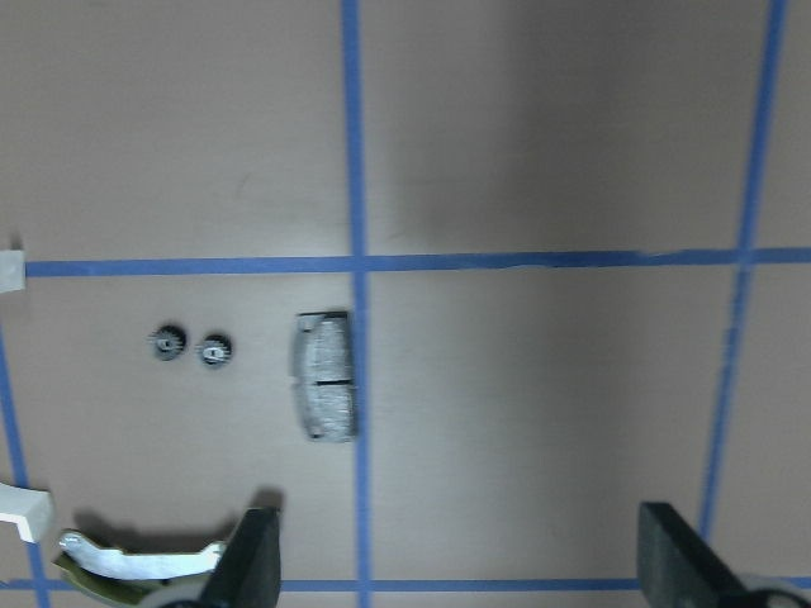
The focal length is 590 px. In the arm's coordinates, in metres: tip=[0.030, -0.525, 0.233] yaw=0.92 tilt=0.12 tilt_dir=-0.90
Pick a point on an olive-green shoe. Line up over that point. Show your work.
Olive-green shoe: at (141, 560)
Going straight down, the gripper lands at: (438, 313)
Offset right in the picture: about -0.211 m
Offset up in the picture: about -0.175 m
Picture right, in the arm's axes = (cos(yaw), sin(yaw)) = (cos(0.92), sin(0.92)) = (0.606, 0.796)
Picture up, in the arm's axes = (-sin(yaw), cos(yaw)) = (-0.796, 0.606)
Move = offset right * picture right + offset up * picture up = -0.211 * (0.606, 0.796) + (-0.175) * (-0.796, 0.606) = (0.011, -0.274) m
New position = tip + move = (0.030, -0.525) + (0.011, -0.274) = (0.041, -0.799) m
Distance to move = sqrt(0.011^2 + (-0.274)^2) = 0.274 m
Lined up before moving (within 0.02 m)? 0.274 >= 0.02, so no
